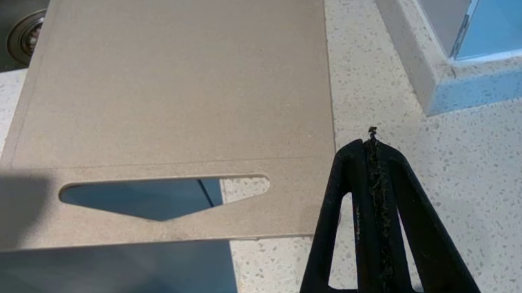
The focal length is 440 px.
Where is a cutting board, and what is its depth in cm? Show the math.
Position in the image: (180, 58)
Edge pixels: (23, 87), (328, 72)
Size in the image = sqrt((328 - 23)^2 + (87 - 72)^2) = 305 px
Physical size ≈ 25.6 cm
Distance = focal length * physical size / size in the image = 440 * 25.6 / 305 = 36.9 cm
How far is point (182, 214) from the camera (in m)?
0.337
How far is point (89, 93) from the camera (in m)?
0.365
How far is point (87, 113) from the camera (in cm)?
35.6
